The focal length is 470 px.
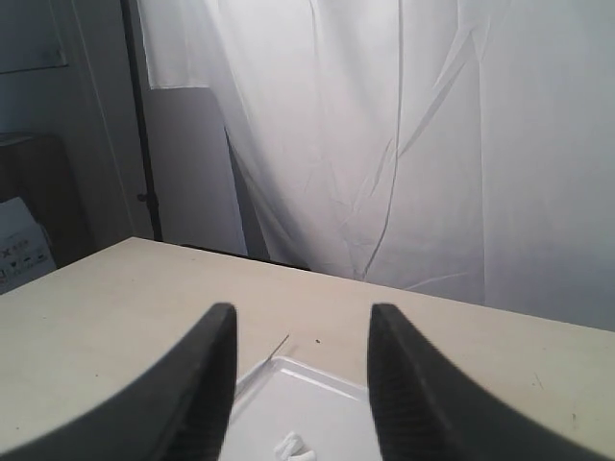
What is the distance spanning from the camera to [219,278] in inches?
34.31

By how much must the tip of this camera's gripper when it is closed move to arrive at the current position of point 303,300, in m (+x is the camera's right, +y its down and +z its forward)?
(-0.004, 0.114, 0.644)

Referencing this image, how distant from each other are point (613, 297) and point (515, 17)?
0.42 meters

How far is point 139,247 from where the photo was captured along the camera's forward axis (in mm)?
1066

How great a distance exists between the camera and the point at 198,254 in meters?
0.99

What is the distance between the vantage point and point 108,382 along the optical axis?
0.62 metres

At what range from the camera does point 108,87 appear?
1.55 m

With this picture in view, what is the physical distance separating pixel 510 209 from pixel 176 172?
907mm

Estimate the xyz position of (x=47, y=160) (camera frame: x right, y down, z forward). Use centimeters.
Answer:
(-94.2, -18.0, 174.2)

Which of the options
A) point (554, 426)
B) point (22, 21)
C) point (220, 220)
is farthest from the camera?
point (22, 21)

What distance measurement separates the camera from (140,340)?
708 millimetres

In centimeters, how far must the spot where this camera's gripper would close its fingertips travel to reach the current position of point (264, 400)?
47.8

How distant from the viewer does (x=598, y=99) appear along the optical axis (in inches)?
24.32

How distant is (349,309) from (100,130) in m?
1.29

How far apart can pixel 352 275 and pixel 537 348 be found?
0.45m

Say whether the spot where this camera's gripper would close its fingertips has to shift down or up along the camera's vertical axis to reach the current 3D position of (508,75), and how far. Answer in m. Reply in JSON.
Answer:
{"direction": "up", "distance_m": 0.221}

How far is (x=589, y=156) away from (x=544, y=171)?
0.06m

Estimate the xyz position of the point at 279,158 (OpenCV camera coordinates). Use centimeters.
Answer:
(-5.7, -10.9, 100.3)

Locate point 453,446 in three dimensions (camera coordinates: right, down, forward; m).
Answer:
(0.019, 0.031, 0.063)

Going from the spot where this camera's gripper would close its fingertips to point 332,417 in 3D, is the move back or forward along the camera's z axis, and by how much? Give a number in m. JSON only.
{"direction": "forward", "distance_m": 0.399}

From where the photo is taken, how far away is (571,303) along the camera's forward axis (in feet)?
2.40

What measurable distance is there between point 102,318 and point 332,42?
1.970 ft

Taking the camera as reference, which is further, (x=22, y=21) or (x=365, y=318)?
(x=22, y=21)

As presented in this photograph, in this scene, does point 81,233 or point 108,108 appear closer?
point 108,108

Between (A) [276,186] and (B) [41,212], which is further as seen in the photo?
(B) [41,212]

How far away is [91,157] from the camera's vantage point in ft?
5.72

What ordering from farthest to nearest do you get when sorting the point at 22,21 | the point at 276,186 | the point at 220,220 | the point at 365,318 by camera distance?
the point at 22,21 → the point at 220,220 → the point at 276,186 → the point at 365,318
